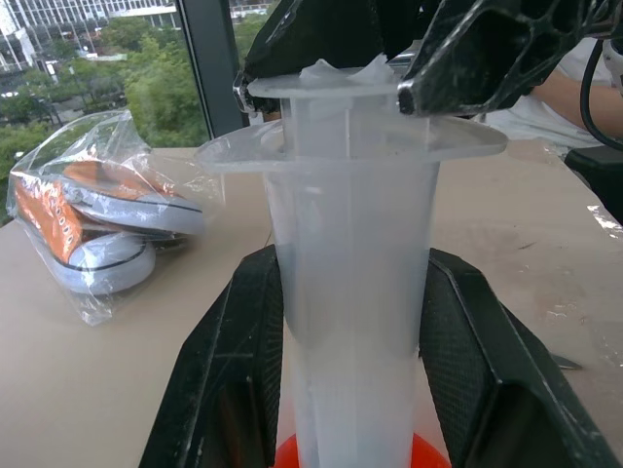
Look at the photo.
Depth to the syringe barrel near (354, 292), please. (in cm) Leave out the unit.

8.2

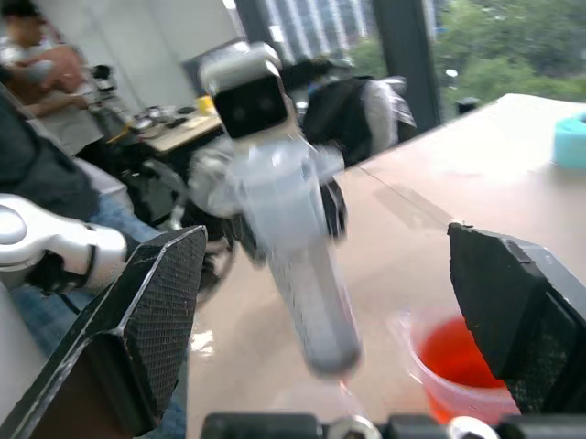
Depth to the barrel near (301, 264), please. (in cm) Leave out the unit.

16.2

